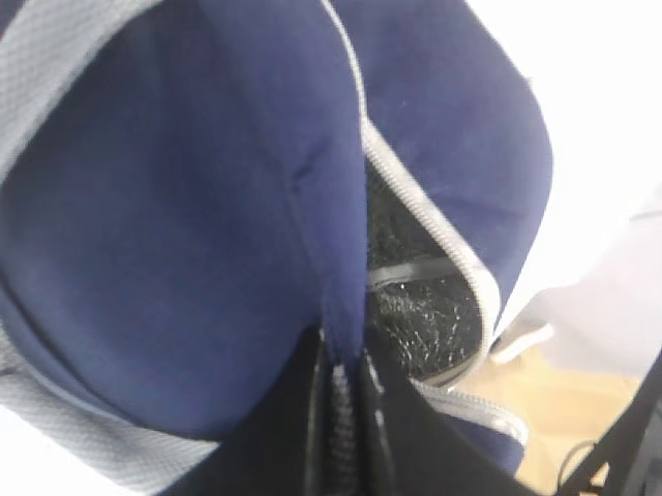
Query: What's the distance from my viewpoint to the spot at pixel (331, 341)? In cm, please. A rough figure will do. Just the number.
Result: 10
Query: From the camera's point of view, is the spot at pixel (352, 471) or the spot at pixel (274, 461) farther away?
Result: spot at pixel (352, 471)
Query: Estimate the distance from the camera to the spot at pixel (227, 444). In cm, please. A rough figure will do. Just the number.
Result: 7
Query: Can you tell how far the spot at pixel (416, 394) is from the camera? In cm, please. A rough figure will do. Just the number.
Result: 9
Query: Please tell me the depth of the spot at pixel (434, 440) as seen from the camera. In cm, please. A rough figure will do. Just the number.
Result: 7
